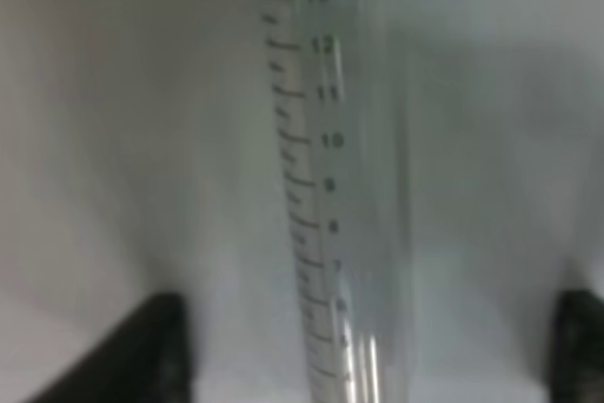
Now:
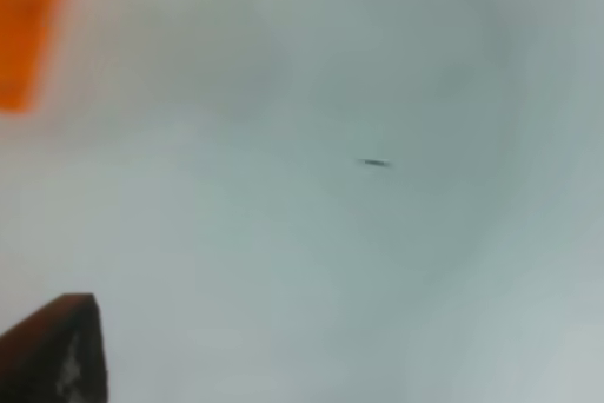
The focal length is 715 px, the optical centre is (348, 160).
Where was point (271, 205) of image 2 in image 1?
out of view
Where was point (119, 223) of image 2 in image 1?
out of view
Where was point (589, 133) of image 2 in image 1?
out of view
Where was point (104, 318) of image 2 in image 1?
out of view
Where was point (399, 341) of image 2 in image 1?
out of view
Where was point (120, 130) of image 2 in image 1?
out of view
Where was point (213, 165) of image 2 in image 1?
out of view
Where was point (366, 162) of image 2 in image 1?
out of view
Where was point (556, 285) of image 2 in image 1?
out of view
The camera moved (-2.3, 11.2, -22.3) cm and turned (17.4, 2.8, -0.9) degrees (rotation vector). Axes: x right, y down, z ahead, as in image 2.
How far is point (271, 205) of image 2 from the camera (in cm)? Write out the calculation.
Same point in image 1: out of view, so can't triangulate
Estimated depth ≈ 34.0 cm
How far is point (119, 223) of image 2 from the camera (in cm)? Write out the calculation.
Same point in image 1: out of view, so can't triangulate
Estimated depth ≈ 33.7 cm
